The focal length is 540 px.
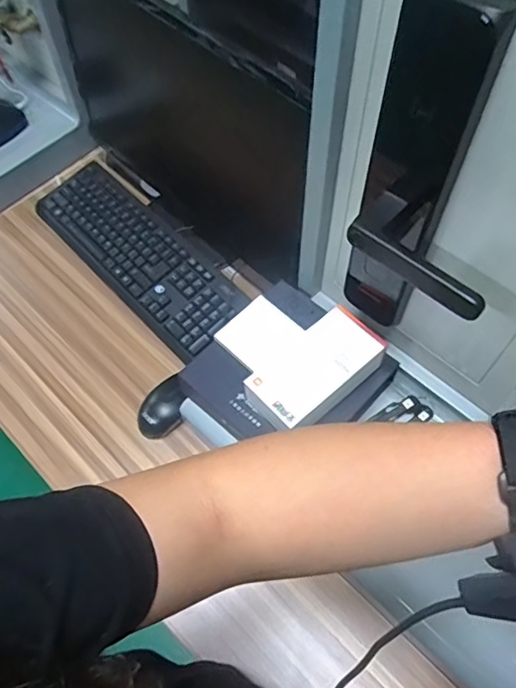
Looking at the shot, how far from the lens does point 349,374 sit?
1.991ft

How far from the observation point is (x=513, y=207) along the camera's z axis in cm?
47.6

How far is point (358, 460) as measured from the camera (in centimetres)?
26.6

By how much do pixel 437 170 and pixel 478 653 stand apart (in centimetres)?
52.1

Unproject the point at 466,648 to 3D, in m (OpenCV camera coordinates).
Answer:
(0.237, 0.347, 0.593)

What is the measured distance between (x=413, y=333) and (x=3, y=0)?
2.825ft

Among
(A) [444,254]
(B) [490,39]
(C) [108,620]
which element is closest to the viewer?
(C) [108,620]

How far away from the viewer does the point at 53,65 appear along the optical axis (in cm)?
99.7

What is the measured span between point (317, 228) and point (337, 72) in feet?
0.640

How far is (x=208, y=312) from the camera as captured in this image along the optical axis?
2.720 feet

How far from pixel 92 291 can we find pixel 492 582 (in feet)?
2.656

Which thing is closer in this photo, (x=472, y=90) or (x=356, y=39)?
(x=472, y=90)

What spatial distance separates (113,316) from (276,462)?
712 mm

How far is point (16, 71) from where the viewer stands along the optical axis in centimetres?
105.8

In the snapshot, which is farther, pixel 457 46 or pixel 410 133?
pixel 410 133

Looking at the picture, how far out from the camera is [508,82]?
40.6 cm

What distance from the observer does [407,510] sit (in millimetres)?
262

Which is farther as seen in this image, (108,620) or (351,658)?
(351,658)

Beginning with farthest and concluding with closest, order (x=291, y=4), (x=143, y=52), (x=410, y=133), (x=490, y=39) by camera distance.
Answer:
(x=143, y=52) > (x=291, y=4) > (x=410, y=133) > (x=490, y=39)

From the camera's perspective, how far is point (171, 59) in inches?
39.60

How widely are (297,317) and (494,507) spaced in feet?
1.493

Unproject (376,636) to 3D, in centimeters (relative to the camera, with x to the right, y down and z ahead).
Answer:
(14.1, 35.0, 62.3)

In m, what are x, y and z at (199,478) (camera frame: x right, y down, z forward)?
(-0.030, 0.070, 0.271)
